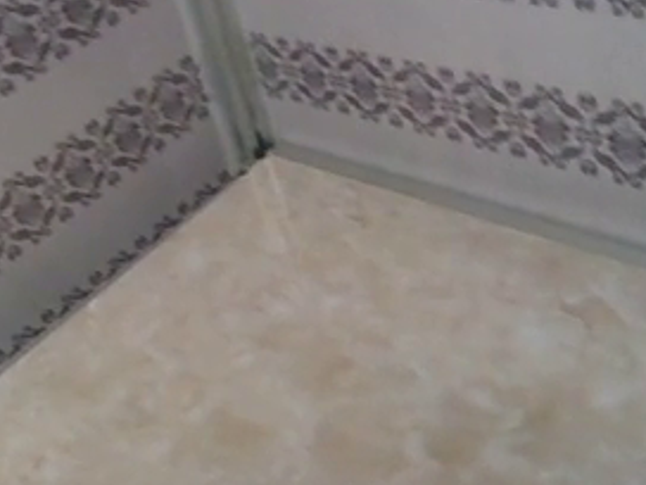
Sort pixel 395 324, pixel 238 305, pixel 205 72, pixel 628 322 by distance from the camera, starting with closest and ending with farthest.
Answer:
pixel 628 322 → pixel 395 324 → pixel 238 305 → pixel 205 72

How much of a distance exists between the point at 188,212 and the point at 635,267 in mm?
440

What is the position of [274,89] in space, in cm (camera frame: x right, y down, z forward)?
(-4.9, -14.8, 91.5)

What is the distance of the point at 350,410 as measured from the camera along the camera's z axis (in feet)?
2.089

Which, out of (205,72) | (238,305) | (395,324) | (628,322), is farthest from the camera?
(205,72)

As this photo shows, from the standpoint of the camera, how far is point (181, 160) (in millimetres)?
923

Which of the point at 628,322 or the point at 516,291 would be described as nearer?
the point at 628,322

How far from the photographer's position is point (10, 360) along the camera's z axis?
0.829 meters

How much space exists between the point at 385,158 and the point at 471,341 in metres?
0.254

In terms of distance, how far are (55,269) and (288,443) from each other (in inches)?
12.95

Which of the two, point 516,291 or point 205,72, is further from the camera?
point 205,72

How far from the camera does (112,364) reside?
28.40 inches

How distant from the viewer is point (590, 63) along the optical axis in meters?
0.665

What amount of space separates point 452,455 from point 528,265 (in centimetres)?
18.2

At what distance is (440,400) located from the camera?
0.628m

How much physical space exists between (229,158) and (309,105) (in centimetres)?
11.8

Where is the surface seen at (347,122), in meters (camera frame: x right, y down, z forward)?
(0.021, -0.109, 0.870)

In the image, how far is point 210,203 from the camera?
2.858 ft

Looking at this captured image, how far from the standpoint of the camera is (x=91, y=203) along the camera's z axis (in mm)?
852

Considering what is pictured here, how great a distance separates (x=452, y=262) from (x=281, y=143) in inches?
11.18

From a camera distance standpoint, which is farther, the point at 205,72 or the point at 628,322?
the point at 205,72

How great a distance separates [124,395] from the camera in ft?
2.271

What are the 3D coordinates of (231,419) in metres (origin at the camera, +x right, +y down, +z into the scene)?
(-0.065, 0.125, 0.651)
